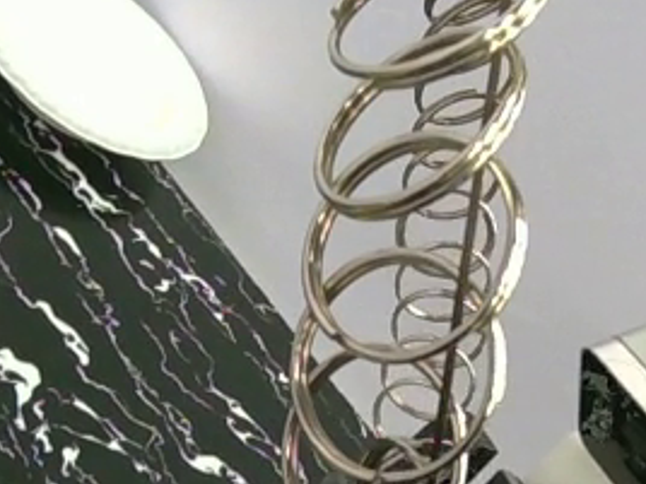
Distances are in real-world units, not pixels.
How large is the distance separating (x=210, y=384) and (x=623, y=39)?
39.1cm

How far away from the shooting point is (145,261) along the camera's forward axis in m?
0.735

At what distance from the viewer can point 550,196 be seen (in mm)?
737

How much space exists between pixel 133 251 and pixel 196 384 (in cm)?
11.7

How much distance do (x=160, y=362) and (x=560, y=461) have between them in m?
0.441

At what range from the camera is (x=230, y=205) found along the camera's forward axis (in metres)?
0.856

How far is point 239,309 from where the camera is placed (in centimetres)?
77.2

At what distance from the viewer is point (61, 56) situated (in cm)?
79.8

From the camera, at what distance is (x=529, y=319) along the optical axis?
2.513 feet

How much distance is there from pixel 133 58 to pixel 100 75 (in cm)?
3.9

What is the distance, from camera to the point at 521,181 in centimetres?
74.6

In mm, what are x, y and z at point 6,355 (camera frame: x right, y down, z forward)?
(-194, 71, 593)

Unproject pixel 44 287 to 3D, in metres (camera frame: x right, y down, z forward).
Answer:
(-0.185, 0.033, 0.650)

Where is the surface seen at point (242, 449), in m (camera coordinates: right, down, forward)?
(-0.058, 0.150, 0.673)

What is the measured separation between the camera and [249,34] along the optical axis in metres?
0.836

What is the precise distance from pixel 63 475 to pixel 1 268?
0.151 m

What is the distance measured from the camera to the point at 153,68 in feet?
2.765

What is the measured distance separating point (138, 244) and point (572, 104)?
34.5cm
